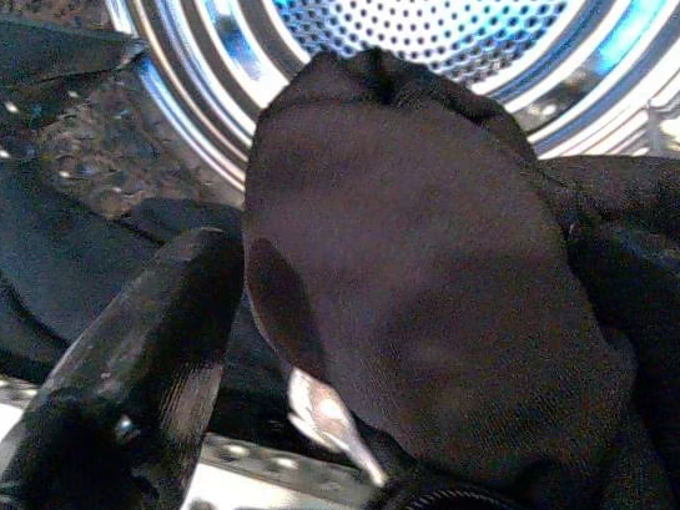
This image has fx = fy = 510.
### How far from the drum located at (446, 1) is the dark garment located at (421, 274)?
about 48.8 centimeters

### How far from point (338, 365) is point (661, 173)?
about 8.5 centimeters

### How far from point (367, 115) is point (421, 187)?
about 1.9 centimeters

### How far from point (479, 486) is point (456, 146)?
about 5.7 centimeters

